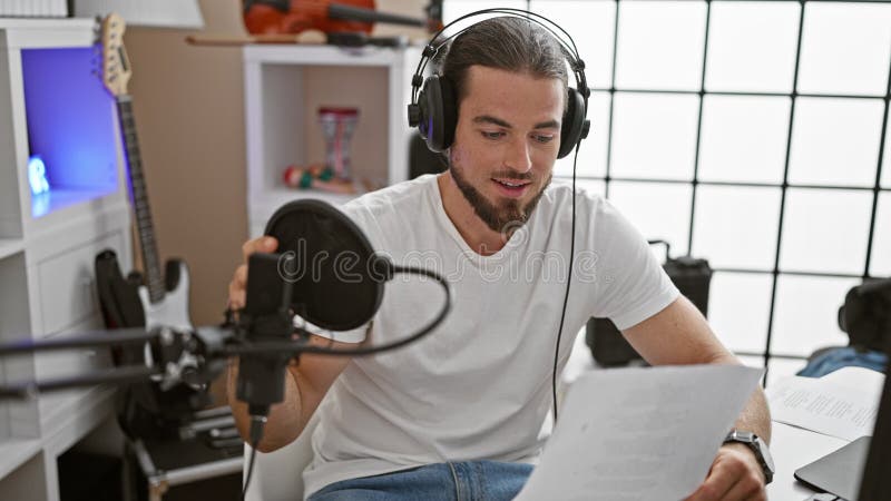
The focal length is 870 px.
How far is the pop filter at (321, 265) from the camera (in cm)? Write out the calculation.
Edge pixels: (274, 211), (371, 319)
Physical span ≈ 15.0 cm
Span in the image = sqrt((371 - 274)^2 + (319 - 211)^2) = 145 px
Depth = focal length * physical span / span in the image = 870 * 15.0 / 145 = 90.0 cm
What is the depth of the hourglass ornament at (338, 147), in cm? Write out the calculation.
Edge pixels: (346, 106), (338, 178)
Physical span ≈ 20.9 cm
Span in the image = sqrt((346 - 338)^2 + (178 - 106)^2) = 72 px
Depth = focal length * physical span / span in the image = 870 * 20.9 / 72 = 252.5 cm
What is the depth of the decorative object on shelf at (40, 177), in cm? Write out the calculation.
Edge pixels: (33, 155), (41, 194)
Physical span ≈ 9.7 cm
Span in the image = sqrt((41 - 33)^2 + (194 - 155)^2) = 40 px
Depth = focal length * physical span / span in the image = 870 * 9.7 / 40 = 211.0 cm
